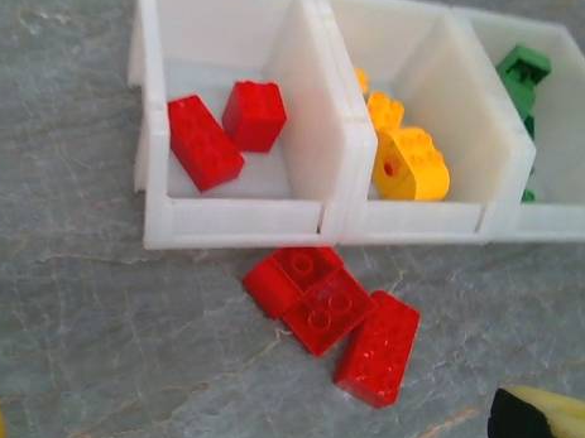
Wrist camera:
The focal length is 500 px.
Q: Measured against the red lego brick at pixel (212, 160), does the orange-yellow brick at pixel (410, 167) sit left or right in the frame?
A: right
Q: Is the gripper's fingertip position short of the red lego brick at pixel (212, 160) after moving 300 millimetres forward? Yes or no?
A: no
